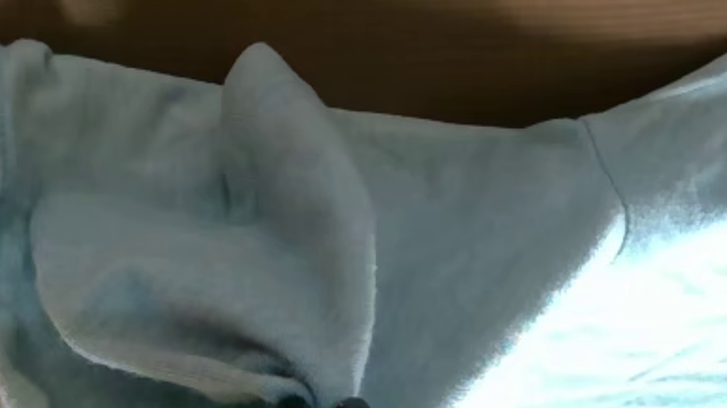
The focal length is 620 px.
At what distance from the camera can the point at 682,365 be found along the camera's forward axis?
1.089ft

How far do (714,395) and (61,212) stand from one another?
1.126 feet

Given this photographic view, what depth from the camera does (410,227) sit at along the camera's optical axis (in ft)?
0.762

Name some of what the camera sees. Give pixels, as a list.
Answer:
- clothes (189,252)

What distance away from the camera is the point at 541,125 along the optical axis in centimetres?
25.7

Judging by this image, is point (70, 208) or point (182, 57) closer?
point (70, 208)

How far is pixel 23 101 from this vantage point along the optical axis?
0.635 ft

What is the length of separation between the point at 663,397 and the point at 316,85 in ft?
0.829

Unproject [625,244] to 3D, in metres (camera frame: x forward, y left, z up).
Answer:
(0.267, -0.111, -0.017)

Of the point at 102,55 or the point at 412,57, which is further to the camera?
the point at 412,57

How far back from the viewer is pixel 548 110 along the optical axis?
26.5cm

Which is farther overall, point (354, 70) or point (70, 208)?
point (354, 70)

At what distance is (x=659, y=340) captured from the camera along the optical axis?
31.9 centimetres

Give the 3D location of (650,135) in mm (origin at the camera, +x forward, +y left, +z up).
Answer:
(267, -121, 29)

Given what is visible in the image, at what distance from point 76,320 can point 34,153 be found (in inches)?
2.50

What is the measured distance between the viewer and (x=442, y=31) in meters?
0.241

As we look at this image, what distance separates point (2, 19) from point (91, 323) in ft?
0.350

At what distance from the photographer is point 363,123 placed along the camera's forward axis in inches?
9.14
